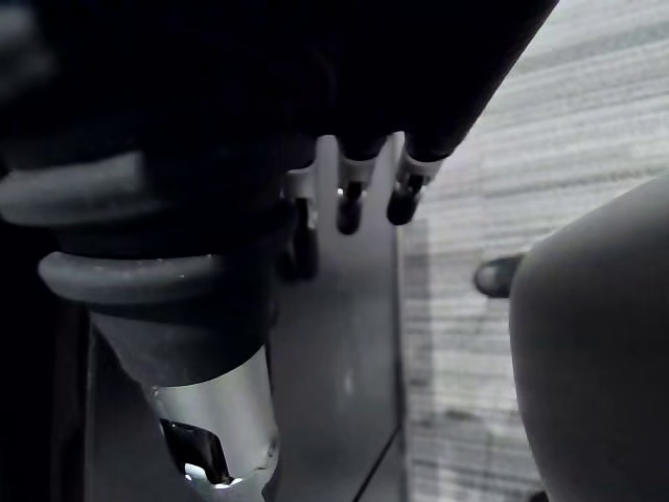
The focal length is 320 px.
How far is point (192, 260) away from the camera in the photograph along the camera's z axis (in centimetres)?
5.7

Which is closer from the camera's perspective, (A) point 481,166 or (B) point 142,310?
(B) point 142,310

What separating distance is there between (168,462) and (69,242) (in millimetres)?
74

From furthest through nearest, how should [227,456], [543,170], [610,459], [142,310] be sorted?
[543,170] > [610,459] > [227,456] > [142,310]

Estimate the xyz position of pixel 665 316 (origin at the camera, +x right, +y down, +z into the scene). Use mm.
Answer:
(98, 15, 88)

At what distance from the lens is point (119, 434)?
83 mm

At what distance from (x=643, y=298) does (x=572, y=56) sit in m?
0.620

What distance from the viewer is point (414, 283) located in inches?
23.07

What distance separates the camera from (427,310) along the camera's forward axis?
0.570 m

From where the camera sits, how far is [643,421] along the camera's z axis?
0.409 feet

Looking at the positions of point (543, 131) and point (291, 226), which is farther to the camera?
point (543, 131)

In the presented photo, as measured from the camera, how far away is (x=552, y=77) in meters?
0.517

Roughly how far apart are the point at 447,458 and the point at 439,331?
210mm

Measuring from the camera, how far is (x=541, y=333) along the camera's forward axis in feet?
0.405

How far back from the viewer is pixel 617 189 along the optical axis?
46.4 centimetres

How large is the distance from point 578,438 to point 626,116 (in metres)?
0.550

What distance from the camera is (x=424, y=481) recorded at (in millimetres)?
542

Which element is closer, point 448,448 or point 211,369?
point 211,369

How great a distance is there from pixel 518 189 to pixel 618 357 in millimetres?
487

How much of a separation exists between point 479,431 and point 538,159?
0.453 m

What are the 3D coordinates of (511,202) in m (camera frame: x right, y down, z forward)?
(0.311, -0.101, 0.526)

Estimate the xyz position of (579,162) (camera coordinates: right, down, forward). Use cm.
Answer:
(39.7, -15.6, 48.9)

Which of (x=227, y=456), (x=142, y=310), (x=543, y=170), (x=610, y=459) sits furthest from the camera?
(x=543, y=170)
